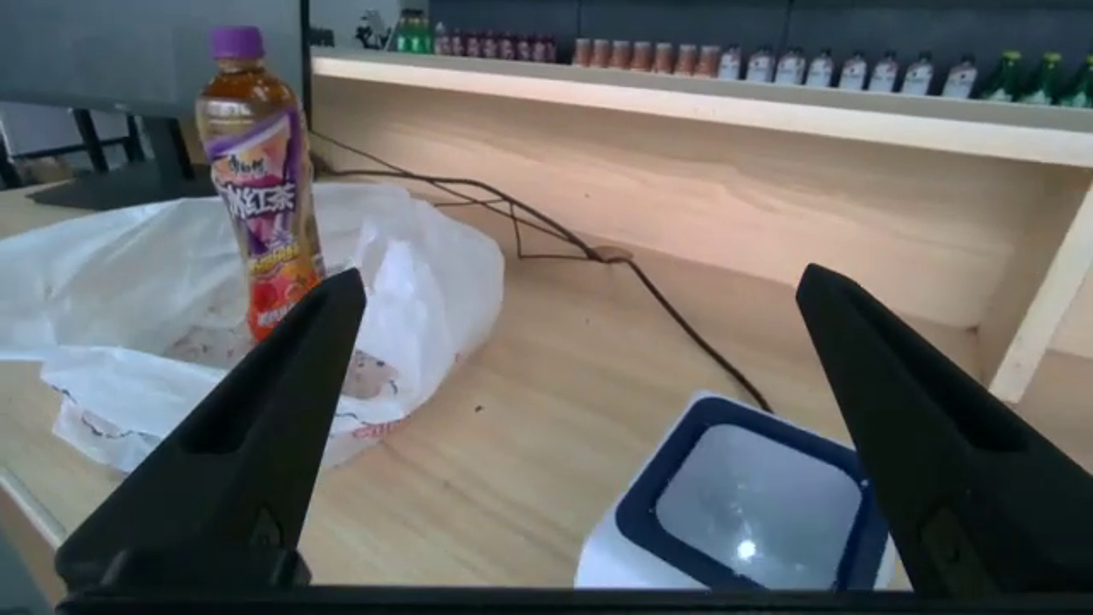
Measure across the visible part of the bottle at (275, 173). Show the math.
Actual size ≈ 5.9 cm
Edges: (217, 189), (309, 165)
Size in pixels = √((309 - 217)² + (189 - 165)²) = 95 px
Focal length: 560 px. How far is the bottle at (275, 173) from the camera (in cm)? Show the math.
Depth = focal length × actual size / size in pixels = 560 × 5.9 / 95 = 34.8 cm
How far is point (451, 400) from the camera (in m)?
0.38
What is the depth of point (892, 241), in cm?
47.4
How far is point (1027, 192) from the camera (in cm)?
40.7
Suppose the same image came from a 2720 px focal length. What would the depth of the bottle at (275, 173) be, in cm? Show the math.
Depth = focal length × actual size / size in pixels = 2720 × 5.9 / 95 = 168.9 cm
